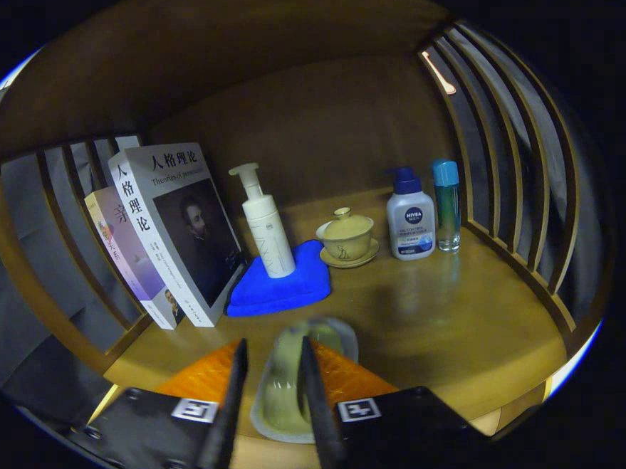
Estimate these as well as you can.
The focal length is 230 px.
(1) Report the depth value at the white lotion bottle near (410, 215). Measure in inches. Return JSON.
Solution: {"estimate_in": 10.6}
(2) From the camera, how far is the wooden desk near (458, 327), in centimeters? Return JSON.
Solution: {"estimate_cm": 17.1}
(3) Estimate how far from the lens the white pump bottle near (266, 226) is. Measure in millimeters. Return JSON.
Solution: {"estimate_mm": 288}
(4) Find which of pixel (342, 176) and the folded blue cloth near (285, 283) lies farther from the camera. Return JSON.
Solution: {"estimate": "pixel (342, 176)"}
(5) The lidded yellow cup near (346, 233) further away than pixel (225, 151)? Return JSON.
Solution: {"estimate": false}
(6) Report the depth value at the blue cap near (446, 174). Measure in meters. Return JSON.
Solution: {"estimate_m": 0.244}
